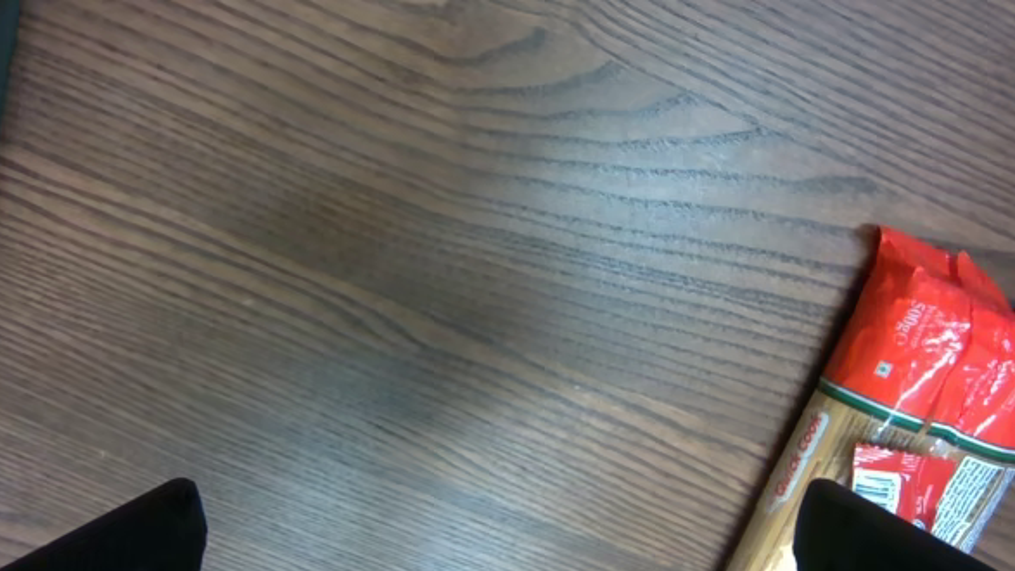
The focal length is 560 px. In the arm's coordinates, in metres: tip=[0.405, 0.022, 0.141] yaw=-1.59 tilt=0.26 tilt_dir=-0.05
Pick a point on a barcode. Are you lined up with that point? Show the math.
Barcode: pixel (875, 483)
Spot straight below the gripper: (486, 325)
Gap right in the image ≈ 0.150 m
Gap up in the image ≈ -0.053 m
Image right, in the arm's axes = (cos(yaw), sin(yaw)) = (cos(-1.59), sin(-1.59)) = (-0.019, -1.000)
Image up, in the arm's axes = (-sin(yaw), cos(yaw)) = (1.000, -0.019)
Move = gap right * image right + gap up * image up = 0.150 * (-0.019, -1.000) + (-0.053) * (1.000, -0.019) = (-0.056, -0.149) m
New position = tip + move = (0.405, 0.022) + (-0.056, -0.149) = (0.349, -0.127) m
Length of the move = sqrt((-0.056)^2 + (-0.149)^2) = 0.159 m
Lined up (within 0.02 m)? 0.159 >= 0.02, so no
